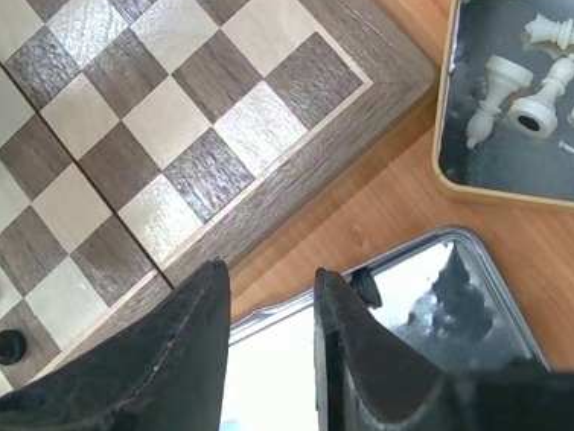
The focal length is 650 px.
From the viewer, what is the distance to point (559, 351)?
27.2cm

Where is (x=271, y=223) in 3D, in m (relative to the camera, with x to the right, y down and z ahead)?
(-0.006, 0.003, 0.274)

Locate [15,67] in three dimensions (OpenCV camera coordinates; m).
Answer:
(-0.126, -0.069, 0.304)

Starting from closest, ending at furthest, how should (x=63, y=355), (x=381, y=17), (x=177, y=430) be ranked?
(x=177, y=430)
(x=381, y=17)
(x=63, y=355)

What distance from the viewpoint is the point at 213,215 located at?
27.9 centimetres

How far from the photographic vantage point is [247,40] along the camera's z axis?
28.1cm

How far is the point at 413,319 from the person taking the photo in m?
0.283

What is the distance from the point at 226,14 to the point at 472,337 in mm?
175

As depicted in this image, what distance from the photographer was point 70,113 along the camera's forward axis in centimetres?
29.6

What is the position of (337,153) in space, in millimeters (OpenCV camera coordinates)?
(21, -26, 269)

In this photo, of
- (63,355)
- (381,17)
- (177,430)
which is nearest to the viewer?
(177,430)

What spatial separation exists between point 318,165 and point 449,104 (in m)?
0.063

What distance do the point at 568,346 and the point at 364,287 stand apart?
0.289 ft

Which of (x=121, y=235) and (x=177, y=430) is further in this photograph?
(x=121, y=235)

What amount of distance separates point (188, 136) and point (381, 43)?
0.091m

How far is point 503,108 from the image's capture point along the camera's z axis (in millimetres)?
273

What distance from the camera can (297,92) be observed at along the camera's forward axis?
0.900ft

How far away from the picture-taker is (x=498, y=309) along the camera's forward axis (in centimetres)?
27.6

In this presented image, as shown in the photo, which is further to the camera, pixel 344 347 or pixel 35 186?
pixel 35 186

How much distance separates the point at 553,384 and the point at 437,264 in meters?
0.252

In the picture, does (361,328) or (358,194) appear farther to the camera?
(358,194)

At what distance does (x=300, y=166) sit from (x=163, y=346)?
0.182 meters

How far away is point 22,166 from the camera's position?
0.986 feet
